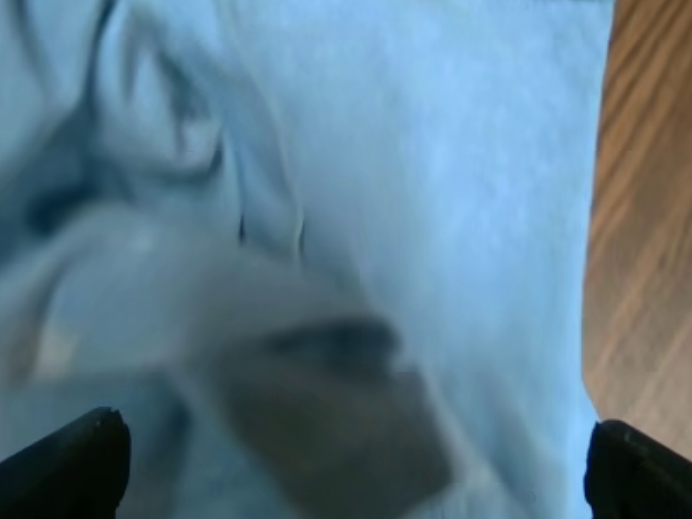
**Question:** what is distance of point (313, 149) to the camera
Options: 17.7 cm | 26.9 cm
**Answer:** 17.7 cm

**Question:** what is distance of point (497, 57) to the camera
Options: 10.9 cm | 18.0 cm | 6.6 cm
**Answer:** 18.0 cm

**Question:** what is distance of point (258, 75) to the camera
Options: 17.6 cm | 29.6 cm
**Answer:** 17.6 cm

